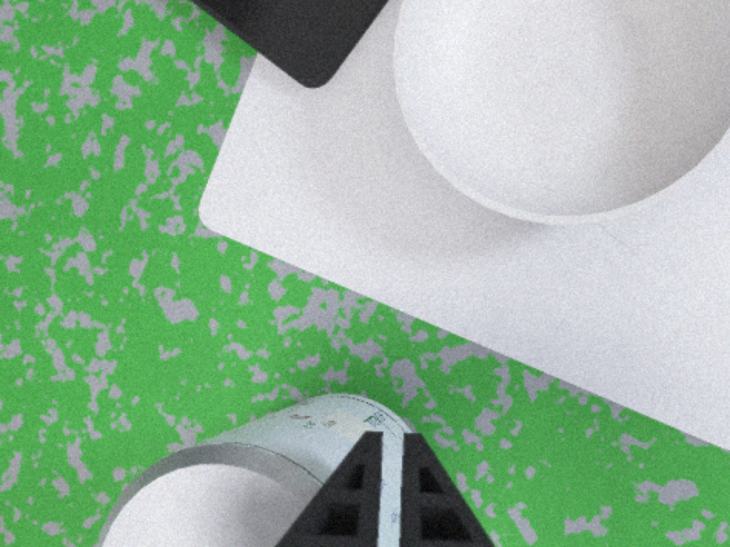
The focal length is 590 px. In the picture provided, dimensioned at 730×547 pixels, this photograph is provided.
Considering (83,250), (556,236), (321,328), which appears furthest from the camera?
(83,250)

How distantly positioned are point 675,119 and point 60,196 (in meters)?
0.27

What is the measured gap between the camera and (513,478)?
22.8 cm

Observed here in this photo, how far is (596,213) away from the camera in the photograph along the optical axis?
0.656ft

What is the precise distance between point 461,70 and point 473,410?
13.7 centimetres

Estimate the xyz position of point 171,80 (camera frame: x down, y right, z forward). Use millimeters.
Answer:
(-87, -87, 278)

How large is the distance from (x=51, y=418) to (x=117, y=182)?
11.4cm

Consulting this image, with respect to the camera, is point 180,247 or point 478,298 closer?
point 478,298

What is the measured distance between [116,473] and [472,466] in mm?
162

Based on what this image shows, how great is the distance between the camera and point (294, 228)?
25.8 cm

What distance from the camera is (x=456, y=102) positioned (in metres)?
0.24

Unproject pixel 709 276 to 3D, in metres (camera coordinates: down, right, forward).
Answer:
(0.001, 0.131, 0.216)

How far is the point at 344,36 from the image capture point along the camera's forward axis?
0.25 meters

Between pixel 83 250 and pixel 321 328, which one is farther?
pixel 83 250

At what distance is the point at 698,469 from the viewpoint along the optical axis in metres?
0.21

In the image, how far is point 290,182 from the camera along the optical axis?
260 millimetres

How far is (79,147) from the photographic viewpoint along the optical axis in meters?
0.29
